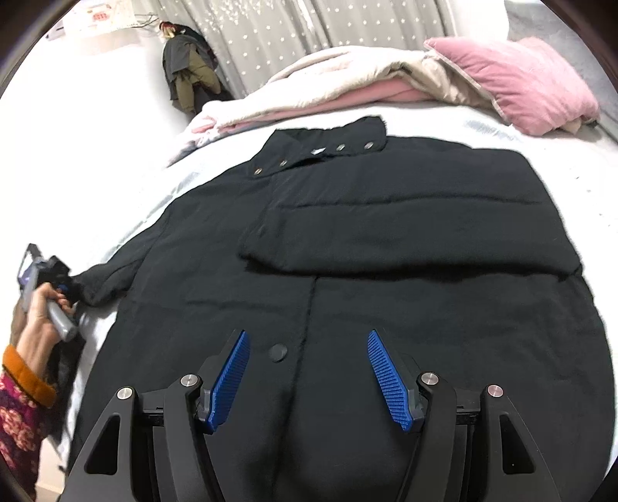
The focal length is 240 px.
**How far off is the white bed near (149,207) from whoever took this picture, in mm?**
From the viewpoint of this photo, the white bed near (149,207) is 526 mm away.

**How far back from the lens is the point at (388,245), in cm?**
Seen from the camera, the point at (388,245) lies at a depth of 18.6 cm.

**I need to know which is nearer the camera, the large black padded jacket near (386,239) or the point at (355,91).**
Between the large black padded jacket near (386,239) and the point at (355,91), the one that comes first in depth is the large black padded jacket near (386,239).

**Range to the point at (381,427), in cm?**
The point at (381,427) lies at roughly 11.9 cm from the camera.

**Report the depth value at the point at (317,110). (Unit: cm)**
The point at (317,110) sits 58.0 cm from the camera.

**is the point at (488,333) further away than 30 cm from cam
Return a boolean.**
False

